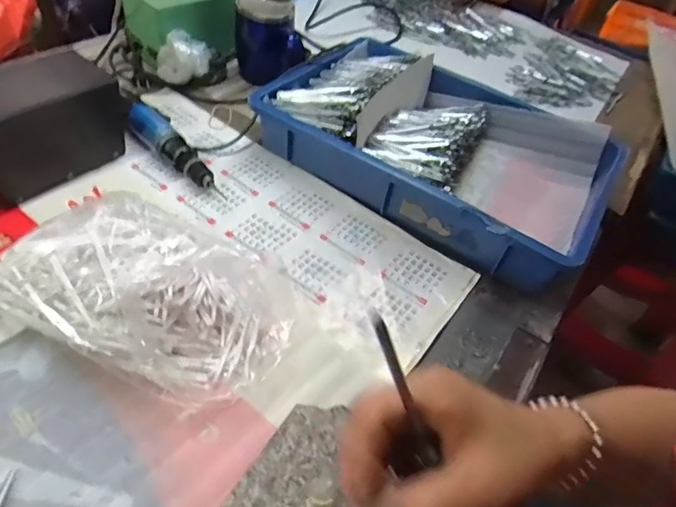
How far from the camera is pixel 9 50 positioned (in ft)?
2.189

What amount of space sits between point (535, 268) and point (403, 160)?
0.626 feet

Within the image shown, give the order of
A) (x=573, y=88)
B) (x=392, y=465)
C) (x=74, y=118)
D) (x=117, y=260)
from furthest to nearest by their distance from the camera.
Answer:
(x=573, y=88)
(x=74, y=118)
(x=117, y=260)
(x=392, y=465)

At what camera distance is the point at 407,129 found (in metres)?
0.593

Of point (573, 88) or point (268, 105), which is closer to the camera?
point (268, 105)

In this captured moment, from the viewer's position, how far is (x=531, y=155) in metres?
0.676

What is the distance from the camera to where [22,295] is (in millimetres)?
378

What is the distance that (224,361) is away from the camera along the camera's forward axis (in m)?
0.409

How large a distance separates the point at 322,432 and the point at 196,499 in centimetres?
10.3

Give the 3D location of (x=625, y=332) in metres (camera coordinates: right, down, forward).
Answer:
(0.893, 0.245, 1.436)

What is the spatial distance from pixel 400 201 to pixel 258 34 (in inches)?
14.45

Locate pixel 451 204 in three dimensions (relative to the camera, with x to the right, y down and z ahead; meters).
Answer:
(0.121, -0.052, 0.493)

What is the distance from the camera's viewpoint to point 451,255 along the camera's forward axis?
1.834ft

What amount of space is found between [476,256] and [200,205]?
329 millimetres

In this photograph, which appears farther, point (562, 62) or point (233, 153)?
point (562, 62)

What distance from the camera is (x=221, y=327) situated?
42.6 centimetres

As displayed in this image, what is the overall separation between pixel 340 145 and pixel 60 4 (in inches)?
69.56

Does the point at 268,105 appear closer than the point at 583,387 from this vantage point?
Yes

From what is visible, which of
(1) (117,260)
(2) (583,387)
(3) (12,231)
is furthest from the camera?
(2) (583,387)

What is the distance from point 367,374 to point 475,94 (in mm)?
478

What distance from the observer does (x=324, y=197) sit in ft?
1.941

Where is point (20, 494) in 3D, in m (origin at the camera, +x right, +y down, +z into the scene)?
(-0.225, 0.171, 0.327)

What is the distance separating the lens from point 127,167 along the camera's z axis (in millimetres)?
578
